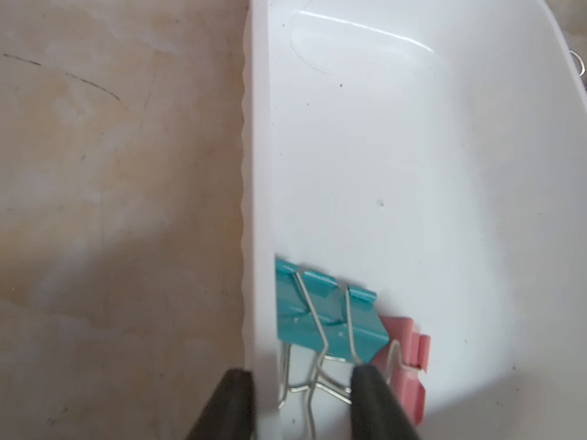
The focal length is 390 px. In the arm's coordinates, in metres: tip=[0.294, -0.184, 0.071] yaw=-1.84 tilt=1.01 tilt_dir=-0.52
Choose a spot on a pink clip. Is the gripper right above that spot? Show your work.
Pink clip: pixel (408, 357)
Going straight down, the gripper lands at: (238, 390)
Error right in the image ≈ 0.065 m
Error up in the image ≈ 0.010 m
Image right, in the arm's axes = (cos(yaw), sin(yaw)) = (cos(-1.84), sin(-1.84)) = (-0.266, -0.964)
Image up, in the arm's axes = (-sin(yaw), cos(yaw)) = (0.964, -0.266)
Move = error right · image right + error up · image up = 0.065 · (-0.266, -0.964) + 0.010 · (0.964, -0.266) = (-0.008, -0.065) m
Target = tip + move = (0.294, -0.184) + (-0.008, -0.065) = (0.286, -0.249) m
Length of the move = √((-0.008)² + (-0.065)²) = 0.065 m
Lined up (within 0.02 m)? 0.065 ≥ 0.02, so no
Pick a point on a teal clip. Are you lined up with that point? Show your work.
Teal clip: pixel (313, 312)
Going straight down, the gripper lands at: (238, 390)
Error right in the image ≈ 0.024 m
Error up in the image ≈ 0.024 m
Image right, in the arm's axes = (cos(yaw), sin(yaw)) = (cos(-1.84), sin(-1.84)) = (-0.266, -0.964)
Image up, in the arm's axes = (-sin(yaw), cos(yaw)) = (0.964, -0.266)
Move = error right · image right + error up · image up = 0.024 · (-0.266, -0.964) + 0.024 · (0.964, -0.266) = (0.017, -0.030) m
Target = tip + move = (0.294, -0.184) + (0.017, -0.030) = (0.311, -0.214) m
Length of the move = √(0.017² + (-0.030)²) = 0.034 m
Lined up (within 0.02 m)? 0.034 ≥ 0.02, so no
